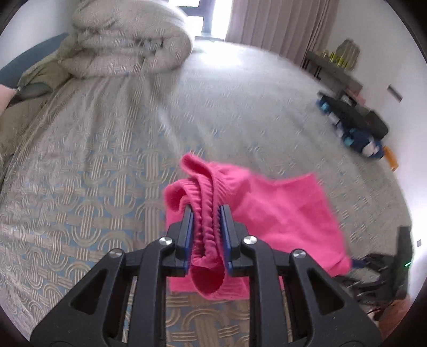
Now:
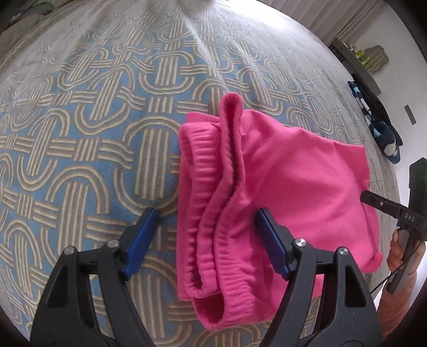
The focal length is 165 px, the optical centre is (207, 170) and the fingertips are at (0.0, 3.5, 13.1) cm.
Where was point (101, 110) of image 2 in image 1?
[119, 201]
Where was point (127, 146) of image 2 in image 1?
[138, 220]
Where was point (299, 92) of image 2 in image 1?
[250, 149]
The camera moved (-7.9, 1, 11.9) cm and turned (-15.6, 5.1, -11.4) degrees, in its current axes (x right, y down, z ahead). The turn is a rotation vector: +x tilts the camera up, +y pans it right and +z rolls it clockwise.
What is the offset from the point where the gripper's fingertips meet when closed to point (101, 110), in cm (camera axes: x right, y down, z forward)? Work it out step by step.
Match in image 1: (119, 201)
Lens distortion: too large to triangulate
Depth ≈ 13.2 cm
Right of the camera ≈ -10.7 cm
Down from the camera ≈ -6.1 cm
From the fingertips = (right, down, depth) − fingertips = (-10.7, -6.1, 13.2) − (0.0, 3.5, 13.1) = (-10.7, -9.6, 0.1) cm
Between the fingers? no
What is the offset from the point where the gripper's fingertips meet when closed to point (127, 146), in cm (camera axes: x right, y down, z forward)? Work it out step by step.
Match in image 1: (138, 220)
Lens distortion: too large to triangulate
Depth ≈ 12.9 cm
Right of the camera ≈ -6.9 cm
Down from the camera ≈ -2.1 cm
From the fingertips = (right, down, depth) − fingertips = (-6.9, -2.1, 12.9) − (0.0, 3.5, 13.1) = (-6.9, -5.6, -0.2) cm
Between the fingers? no
